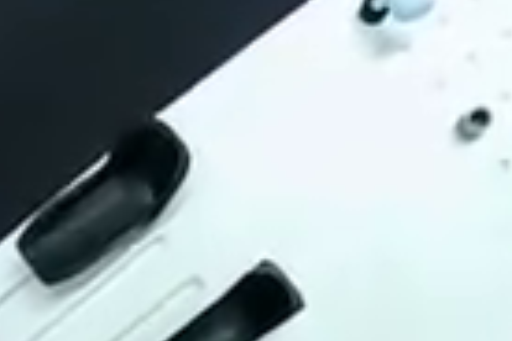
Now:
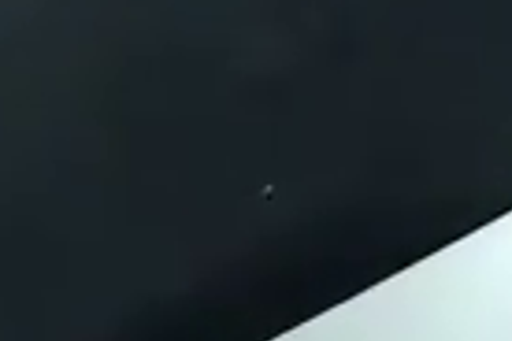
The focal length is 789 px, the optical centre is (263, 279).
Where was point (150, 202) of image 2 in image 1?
out of view
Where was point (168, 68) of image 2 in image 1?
out of view
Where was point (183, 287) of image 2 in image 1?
out of view
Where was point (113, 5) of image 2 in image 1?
out of view
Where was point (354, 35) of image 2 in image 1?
out of view
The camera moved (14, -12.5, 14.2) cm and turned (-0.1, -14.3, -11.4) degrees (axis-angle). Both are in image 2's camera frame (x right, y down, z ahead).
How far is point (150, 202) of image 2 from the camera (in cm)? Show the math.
In image 1: out of view, so can't triangulate
Depth ≈ 14.8 cm
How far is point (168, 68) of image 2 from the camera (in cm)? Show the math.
In image 1: out of view, so can't triangulate
Depth ≈ 15.0 cm
